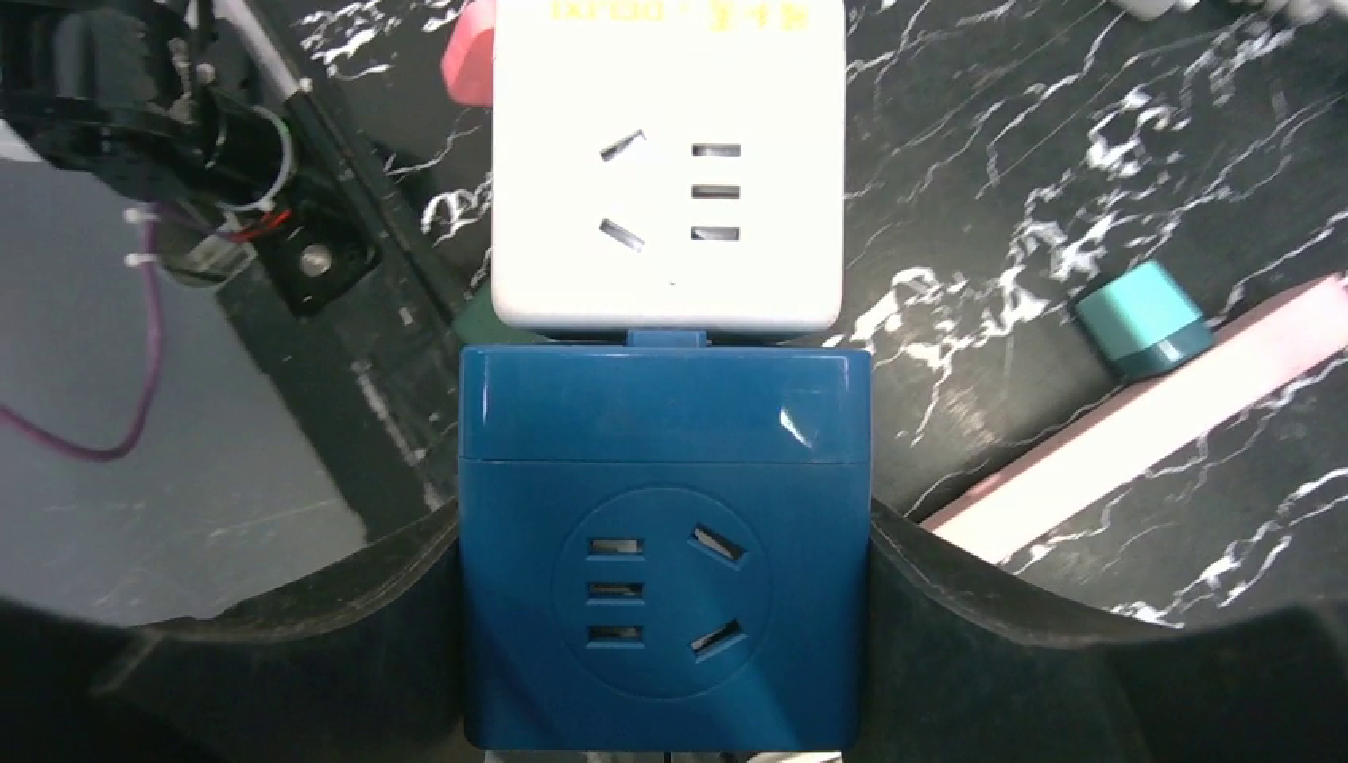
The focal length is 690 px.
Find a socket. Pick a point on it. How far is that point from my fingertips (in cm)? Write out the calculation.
Where the fingertips would meet: pixel (666, 477), depth ~ 14.9 cm
Socket: pixel (666, 102), depth ~ 10.4 cm
Ahead = object depth - fingertip depth = 10.4 - 14.9 = -4.5 cm
Right of the fingertips ~ 0.1 cm
Down from the fingertips ~ -6.2 cm
Straight-line distance = sqrt(ahead**2 + right**2 + down**2) = sqrt((-4.5)**2 + 0.1**2 + (-6.2)**2) = 7.7 cm
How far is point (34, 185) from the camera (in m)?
0.479
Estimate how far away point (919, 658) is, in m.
0.082
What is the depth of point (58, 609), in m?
0.470
